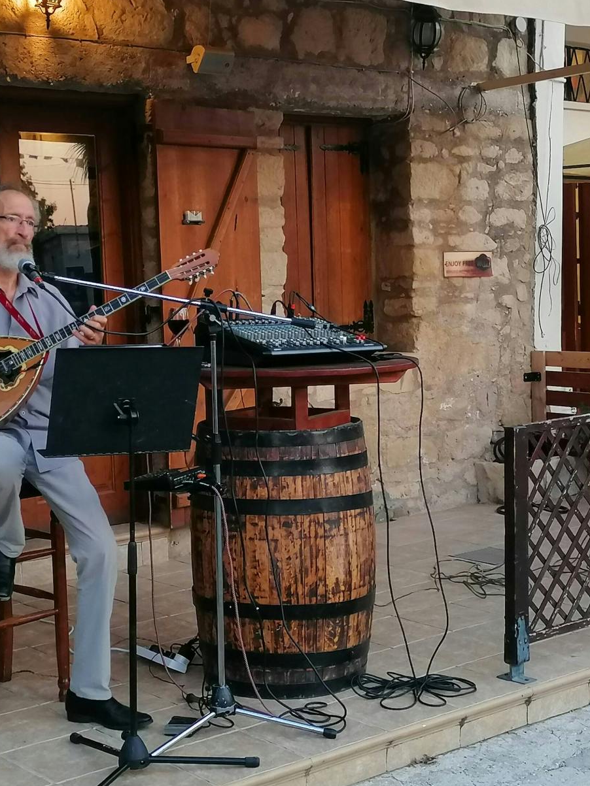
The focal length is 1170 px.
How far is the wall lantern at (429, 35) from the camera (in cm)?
668.0
